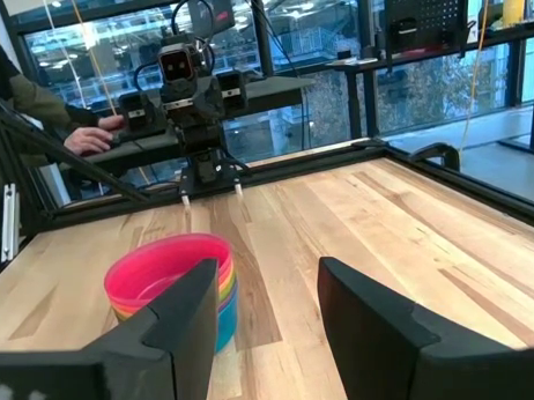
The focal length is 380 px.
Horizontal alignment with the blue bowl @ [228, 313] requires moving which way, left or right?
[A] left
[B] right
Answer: [A] left
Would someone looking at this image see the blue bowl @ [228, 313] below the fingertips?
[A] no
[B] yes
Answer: [B] yes
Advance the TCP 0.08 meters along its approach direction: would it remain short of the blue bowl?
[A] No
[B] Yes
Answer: [B] Yes
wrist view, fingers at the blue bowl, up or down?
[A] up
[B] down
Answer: [B] down
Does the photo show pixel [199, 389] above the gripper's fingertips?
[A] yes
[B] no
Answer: [B] no
